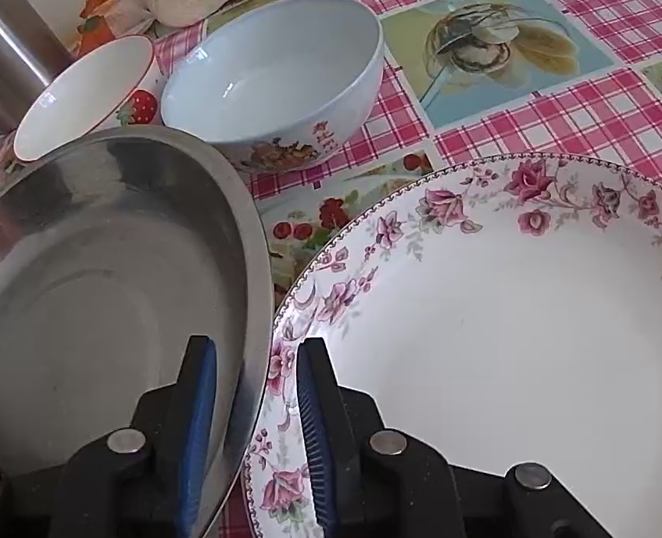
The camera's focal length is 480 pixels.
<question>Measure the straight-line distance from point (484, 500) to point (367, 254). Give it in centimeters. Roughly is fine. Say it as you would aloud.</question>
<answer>Twelve centimetres.</answer>
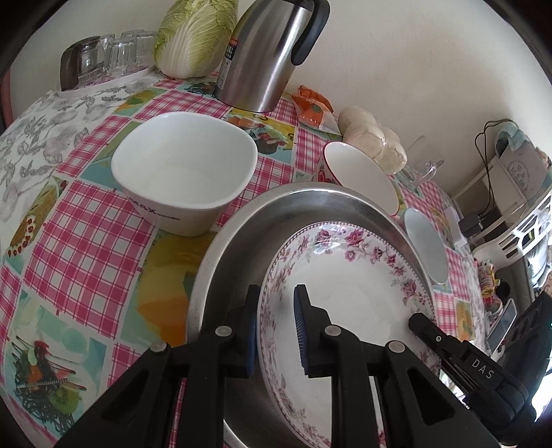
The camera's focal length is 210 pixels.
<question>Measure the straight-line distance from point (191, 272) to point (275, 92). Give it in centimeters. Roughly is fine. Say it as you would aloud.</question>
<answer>Thirty-three centimetres.</answer>
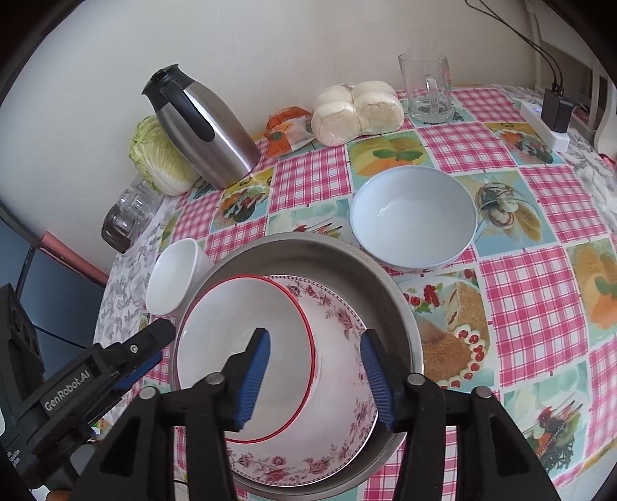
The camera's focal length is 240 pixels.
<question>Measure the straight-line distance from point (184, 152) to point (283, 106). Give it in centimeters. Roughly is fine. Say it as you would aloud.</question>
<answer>Twenty-six centimetres.</answer>
